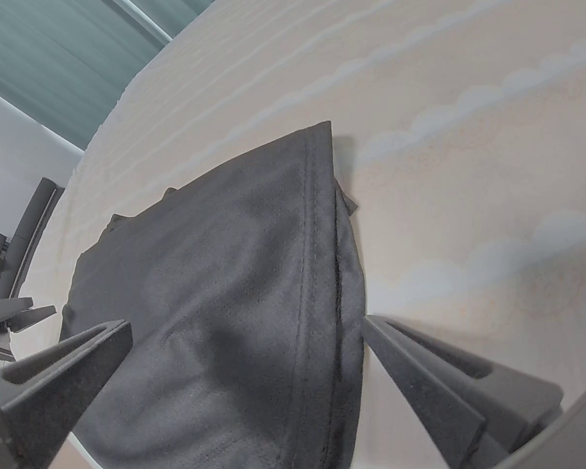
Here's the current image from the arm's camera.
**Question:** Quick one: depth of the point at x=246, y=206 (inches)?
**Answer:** 5.1

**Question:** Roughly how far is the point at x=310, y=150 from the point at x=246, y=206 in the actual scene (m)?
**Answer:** 0.044

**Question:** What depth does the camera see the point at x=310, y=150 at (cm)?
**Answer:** 12.6

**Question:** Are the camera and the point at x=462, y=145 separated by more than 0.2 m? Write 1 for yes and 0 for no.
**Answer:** 0

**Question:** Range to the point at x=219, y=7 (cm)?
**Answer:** 62.0

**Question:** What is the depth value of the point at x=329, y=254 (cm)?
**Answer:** 11.2

